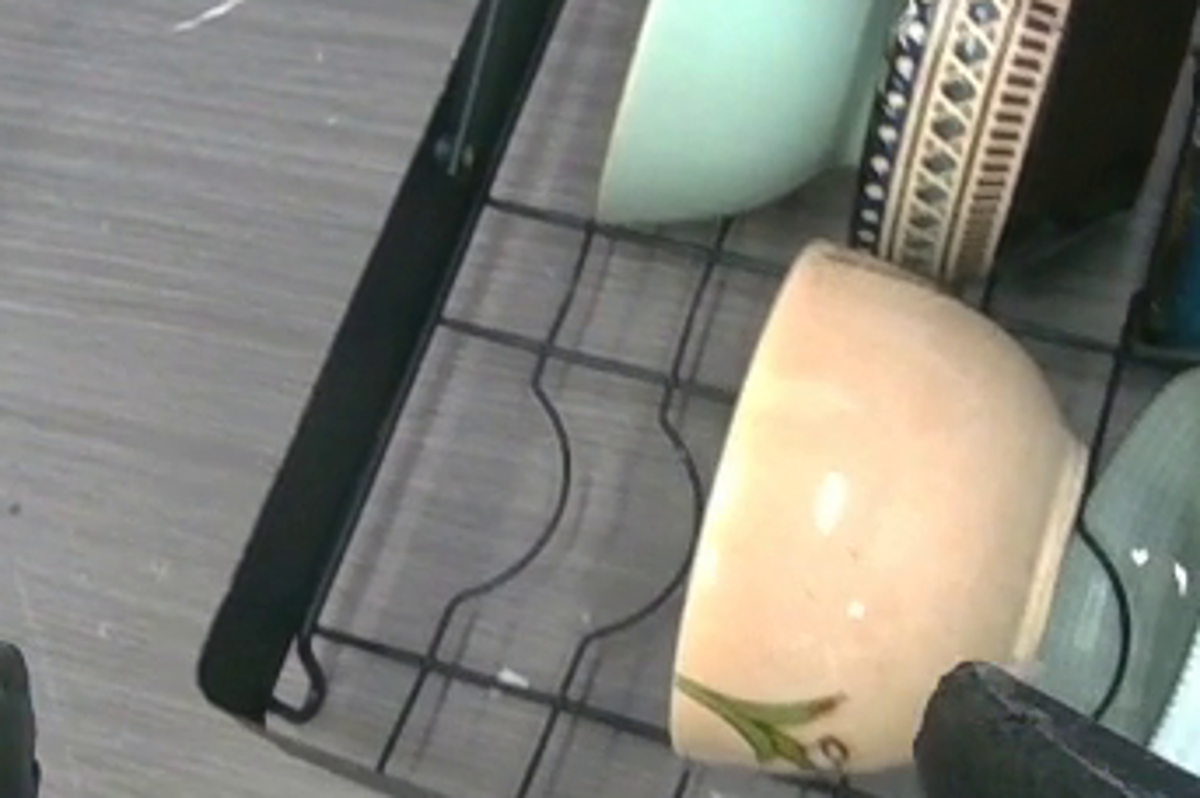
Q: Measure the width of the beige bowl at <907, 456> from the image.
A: 6.8 cm
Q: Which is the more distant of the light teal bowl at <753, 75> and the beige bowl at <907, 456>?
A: the light teal bowl
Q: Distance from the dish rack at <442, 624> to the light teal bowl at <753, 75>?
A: 15.4 cm
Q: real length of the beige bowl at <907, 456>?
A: 9.7 cm
